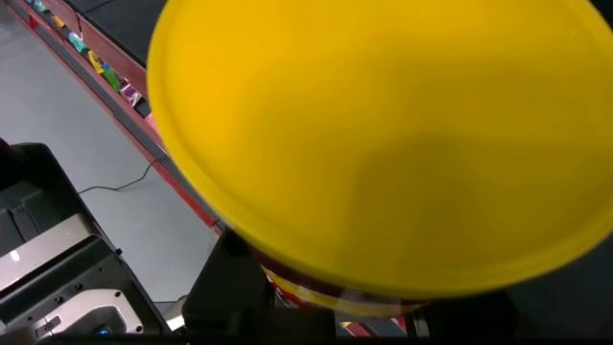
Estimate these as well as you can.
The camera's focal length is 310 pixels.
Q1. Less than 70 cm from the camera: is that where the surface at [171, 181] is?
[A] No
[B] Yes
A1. A

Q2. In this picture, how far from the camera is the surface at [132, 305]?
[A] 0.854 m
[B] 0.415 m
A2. B

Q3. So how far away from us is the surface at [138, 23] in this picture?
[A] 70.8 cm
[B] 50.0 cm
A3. B

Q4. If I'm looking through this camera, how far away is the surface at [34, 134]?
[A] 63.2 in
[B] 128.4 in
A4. A

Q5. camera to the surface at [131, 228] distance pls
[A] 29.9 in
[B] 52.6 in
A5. B

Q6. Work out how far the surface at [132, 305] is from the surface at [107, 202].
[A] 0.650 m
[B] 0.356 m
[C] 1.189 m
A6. C

